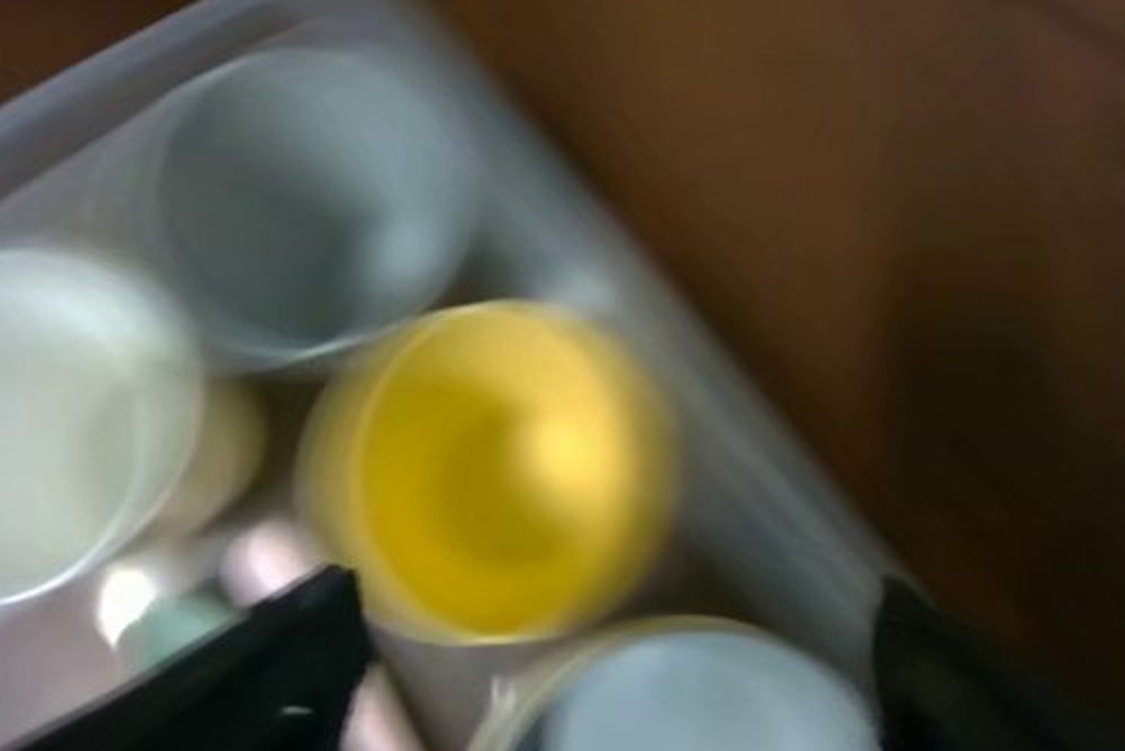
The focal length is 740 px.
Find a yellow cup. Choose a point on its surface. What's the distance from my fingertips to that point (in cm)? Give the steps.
Where the fingertips would meet: pixel (606, 632), depth ≈ 9.5 cm
Yellow cup: pixel (491, 466), depth ≈ 18.2 cm
Forward = object depth − fingertip depth = 18.2 − 9.5 = 8.7 cm
Right of the fingertips ≈ -2.9 cm
Down from the fingertips ≈ -0.9 cm
Straight-line distance = √(forward² + right² + down²) = √(8.7² + (-2.9)² + (-0.9)²) = 9.2 cm
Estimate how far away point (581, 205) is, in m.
0.28
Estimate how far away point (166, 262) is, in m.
0.17
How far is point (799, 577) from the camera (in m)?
0.26
